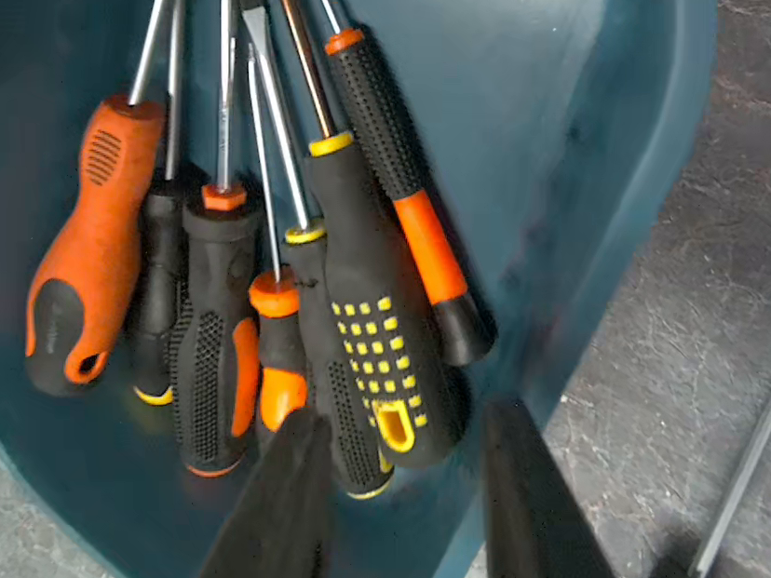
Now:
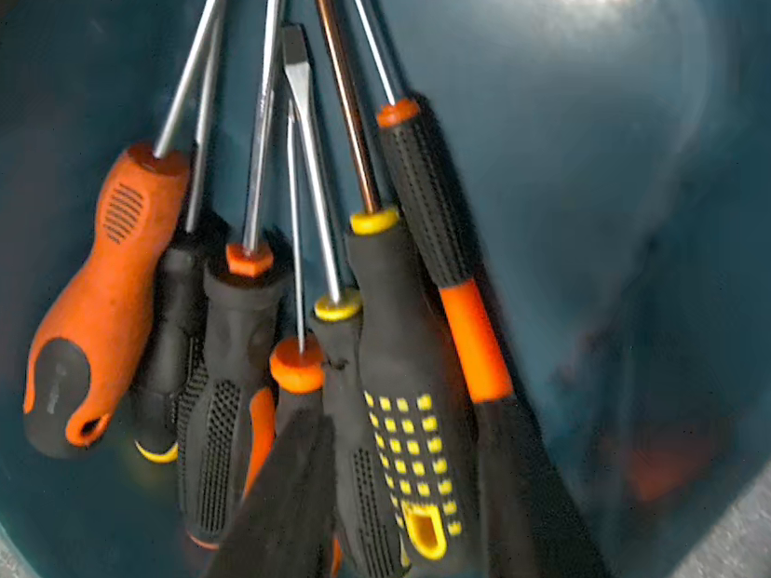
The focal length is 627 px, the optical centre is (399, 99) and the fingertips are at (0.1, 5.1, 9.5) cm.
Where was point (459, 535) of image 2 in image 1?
[425, 426]
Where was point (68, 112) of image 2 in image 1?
[48, 71]
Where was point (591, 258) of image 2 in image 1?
[526, 158]
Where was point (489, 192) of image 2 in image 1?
[434, 113]
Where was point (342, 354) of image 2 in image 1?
[311, 273]
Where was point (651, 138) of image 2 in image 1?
[566, 41]
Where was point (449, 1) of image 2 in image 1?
out of view
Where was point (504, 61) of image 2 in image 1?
out of view
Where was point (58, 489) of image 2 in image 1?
[65, 432]
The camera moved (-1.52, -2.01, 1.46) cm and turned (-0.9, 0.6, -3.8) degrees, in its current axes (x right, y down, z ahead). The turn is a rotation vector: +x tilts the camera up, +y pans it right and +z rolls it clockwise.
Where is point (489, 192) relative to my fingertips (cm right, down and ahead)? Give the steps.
Match in image 1: (434, 113)
Lens distortion: small, but non-square pixels can throw off triangulation
Depth by eye ≈ 16.7 cm
Right of the camera ≈ 2.4 cm
Down from the camera ≈ 2.3 cm
Offset = (right, down, depth) − fingertips = (2.4, 2.3, 16.7) − (0.1, 5.1, 9.5) = (2.3, -2.8, 7.2) cm
Is that point where the fingertips would close? no
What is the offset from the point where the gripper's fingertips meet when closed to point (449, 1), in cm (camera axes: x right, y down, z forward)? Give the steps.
Match in image 1: out of view, so can't triangulate
Depth by eye ≈ 15.7 cm
Right of the camera ≈ 1.3 cm
Down from the camera ≈ -2.3 cm
Offset = (right, down, depth) − fingertips = (1.3, -2.3, 15.7) − (0.1, 5.1, 9.5) = (1.2, -7.4, 6.2) cm
Is that point where the fingertips would close? no
